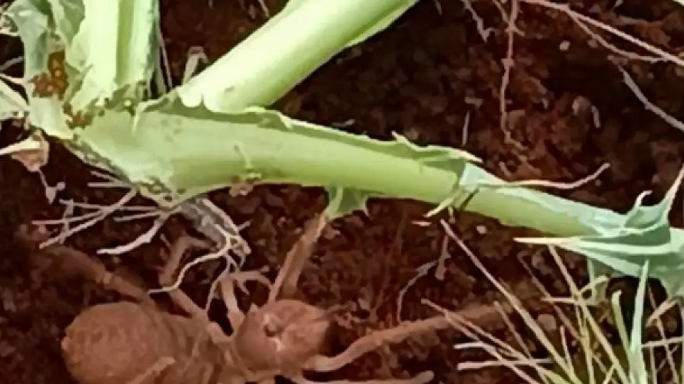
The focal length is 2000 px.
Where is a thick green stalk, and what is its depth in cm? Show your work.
Pixel: (313, 163)
Edges: (82, 129), (619, 218)
Span in the image = sqrt((619 - 82)**2 + (218 - 129)**2) = 544 px
Real span ~ 9.0 cm
Distance = focal length * real span / span in the image = 2000 * 9.0 / 544 = 33.1 cm
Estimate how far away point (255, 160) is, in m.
0.329
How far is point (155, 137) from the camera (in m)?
0.331
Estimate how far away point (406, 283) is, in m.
0.415
